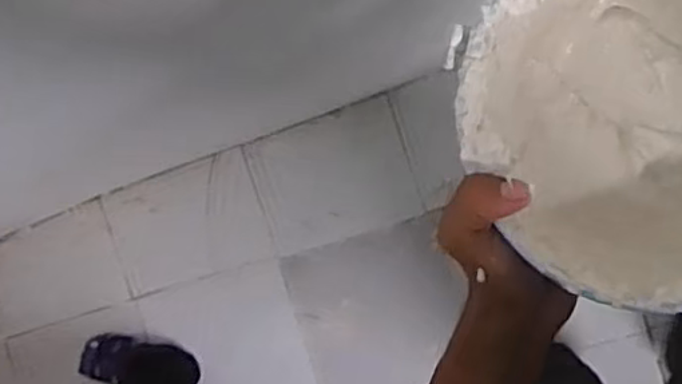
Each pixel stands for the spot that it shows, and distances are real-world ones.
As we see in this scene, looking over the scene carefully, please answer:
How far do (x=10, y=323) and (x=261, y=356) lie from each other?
466 mm

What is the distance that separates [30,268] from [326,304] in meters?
0.54

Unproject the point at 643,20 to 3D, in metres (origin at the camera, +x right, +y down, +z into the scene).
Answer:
(0.160, -0.091, 0.410)

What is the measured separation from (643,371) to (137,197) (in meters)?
0.94

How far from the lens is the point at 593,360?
1.24 metres

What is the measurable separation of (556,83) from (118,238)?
118.9 cm

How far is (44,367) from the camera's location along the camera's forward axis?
1.56m

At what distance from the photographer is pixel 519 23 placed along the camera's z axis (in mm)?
424

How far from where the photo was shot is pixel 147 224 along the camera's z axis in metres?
1.49

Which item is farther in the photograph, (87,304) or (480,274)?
(87,304)

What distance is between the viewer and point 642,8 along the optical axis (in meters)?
0.41

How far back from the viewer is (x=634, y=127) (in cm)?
41.4

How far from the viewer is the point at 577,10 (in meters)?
0.42

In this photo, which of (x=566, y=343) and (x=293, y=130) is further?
(x=293, y=130)

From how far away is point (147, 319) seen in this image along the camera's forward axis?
150.7 cm

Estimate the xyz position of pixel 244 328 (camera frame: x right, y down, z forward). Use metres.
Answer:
(-0.172, 0.249, 1.479)

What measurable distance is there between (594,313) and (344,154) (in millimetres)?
501

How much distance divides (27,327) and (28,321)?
1.3 cm

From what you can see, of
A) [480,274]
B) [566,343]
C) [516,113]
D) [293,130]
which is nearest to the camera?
[480,274]

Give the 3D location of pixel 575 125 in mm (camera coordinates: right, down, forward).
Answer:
(128, -36, 423)

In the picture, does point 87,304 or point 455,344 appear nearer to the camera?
point 455,344

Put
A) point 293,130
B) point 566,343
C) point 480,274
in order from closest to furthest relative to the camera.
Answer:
point 480,274 < point 566,343 < point 293,130

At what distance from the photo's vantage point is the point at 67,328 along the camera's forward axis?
59.90 inches
